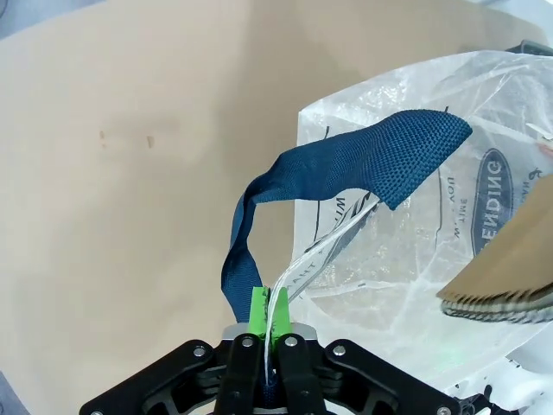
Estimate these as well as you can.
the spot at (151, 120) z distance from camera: 35 cm.
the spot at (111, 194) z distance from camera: 35 cm.
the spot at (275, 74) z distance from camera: 38 cm.
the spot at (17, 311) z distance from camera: 32 cm.
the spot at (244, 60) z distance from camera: 37 cm.
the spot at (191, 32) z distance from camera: 35 cm.
